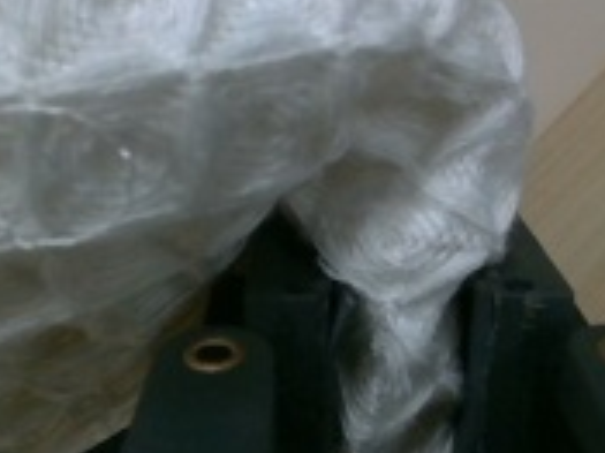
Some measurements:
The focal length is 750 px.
Along the camera's viewing axis, the white waffle-weave cloth at (15, 112) is 6.1 cm out.
The camera is separated from the point at (191, 140) by 6.6 cm.
A straight line from the white waffle-weave cloth at (15, 112) to the point at (39, 143) would be 0.3 cm long.
The distance from the camera to the point at (202, 223) is 7.2 cm.
From where the picture was taken, the point at (561, 98) is about 22.0 cm away.
The range from the camera to the point at (39, 143) is 6.2 cm.
The estimated depth of the point at (164, 392) from the camera is 6.8 cm.
The point at (368, 330) has a depth from the camera of 8.2 cm.
